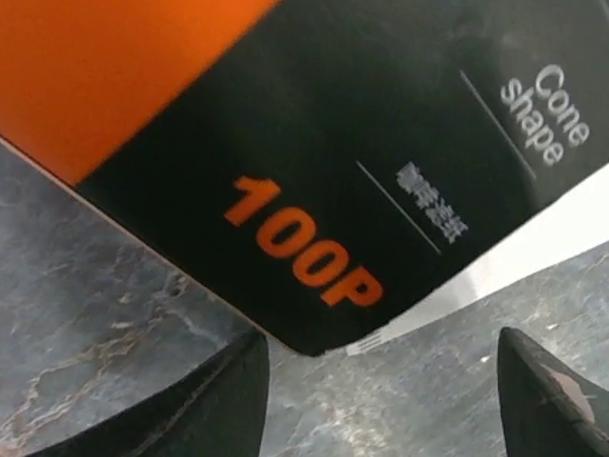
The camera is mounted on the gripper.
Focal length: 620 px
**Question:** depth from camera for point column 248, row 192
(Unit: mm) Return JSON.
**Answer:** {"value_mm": 73}

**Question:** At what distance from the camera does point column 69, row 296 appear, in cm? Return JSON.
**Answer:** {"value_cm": 13.8}

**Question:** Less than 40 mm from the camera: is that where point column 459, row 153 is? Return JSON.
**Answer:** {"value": false}

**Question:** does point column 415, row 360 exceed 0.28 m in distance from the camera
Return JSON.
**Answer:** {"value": false}

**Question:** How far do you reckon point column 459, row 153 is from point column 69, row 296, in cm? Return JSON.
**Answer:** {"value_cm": 9.7}

